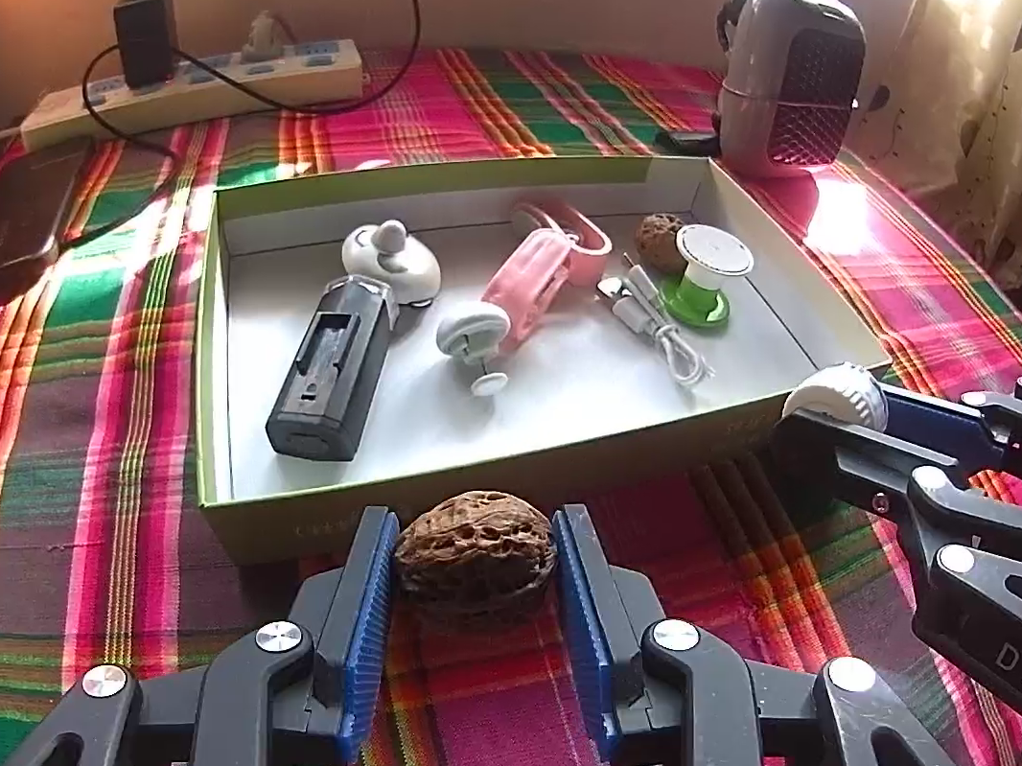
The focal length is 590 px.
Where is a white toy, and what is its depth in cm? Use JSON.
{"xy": [392, 264], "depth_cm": 21.3}
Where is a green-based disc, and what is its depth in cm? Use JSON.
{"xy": [708, 278], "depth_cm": 22.6}
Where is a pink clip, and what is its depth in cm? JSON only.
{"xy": [538, 278], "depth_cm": 21.3}
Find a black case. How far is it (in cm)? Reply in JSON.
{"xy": [335, 371], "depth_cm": 17.7}
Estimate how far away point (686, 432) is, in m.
0.167
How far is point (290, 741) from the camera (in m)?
0.065
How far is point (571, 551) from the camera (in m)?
0.102
